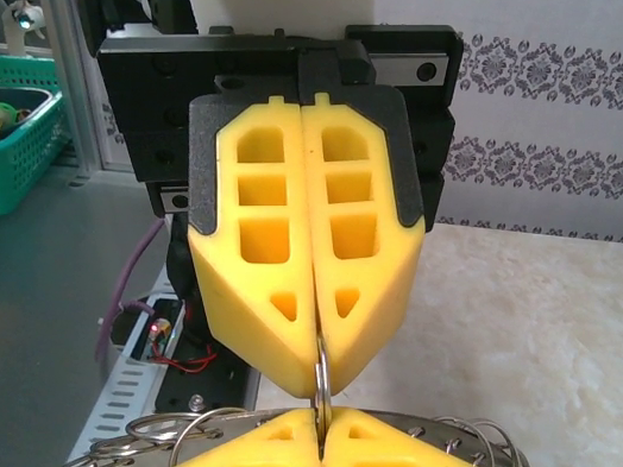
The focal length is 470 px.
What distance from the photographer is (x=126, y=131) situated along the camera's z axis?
0.442 ft

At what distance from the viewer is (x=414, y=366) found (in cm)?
43.9

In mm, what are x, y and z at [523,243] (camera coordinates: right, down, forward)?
(294, 13, 639)

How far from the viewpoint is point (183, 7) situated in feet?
0.743

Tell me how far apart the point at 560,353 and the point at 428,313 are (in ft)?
0.459

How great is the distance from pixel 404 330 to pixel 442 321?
0.155 ft

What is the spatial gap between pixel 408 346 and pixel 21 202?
0.511 metres

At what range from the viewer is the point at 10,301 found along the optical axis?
1.517 feet

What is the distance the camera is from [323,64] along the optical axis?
0.121m

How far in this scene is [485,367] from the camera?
445mm

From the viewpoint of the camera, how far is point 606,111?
629 millimetres

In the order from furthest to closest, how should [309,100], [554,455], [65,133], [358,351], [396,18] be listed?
[65,133] > [396,18] > [554,455] > [309,100] > [358,351]

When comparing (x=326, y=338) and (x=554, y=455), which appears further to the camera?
(x=554, y=455)

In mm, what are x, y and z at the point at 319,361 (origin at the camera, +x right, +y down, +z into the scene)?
(1, 24, 87)

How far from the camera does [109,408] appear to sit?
376mm

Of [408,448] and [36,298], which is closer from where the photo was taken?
[408,448]

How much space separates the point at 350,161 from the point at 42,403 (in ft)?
1.260
